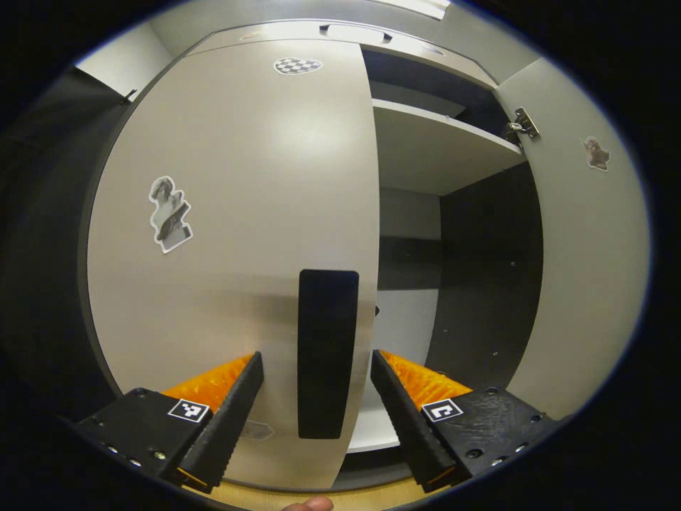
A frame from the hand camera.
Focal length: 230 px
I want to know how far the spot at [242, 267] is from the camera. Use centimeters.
12.8 cm

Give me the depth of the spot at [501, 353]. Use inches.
9.7 in

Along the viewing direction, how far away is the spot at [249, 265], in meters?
0.128 m

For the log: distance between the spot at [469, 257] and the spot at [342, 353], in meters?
0.351 m

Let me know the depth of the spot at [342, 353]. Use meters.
0.103 m

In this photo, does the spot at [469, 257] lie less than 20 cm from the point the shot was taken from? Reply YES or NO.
NO

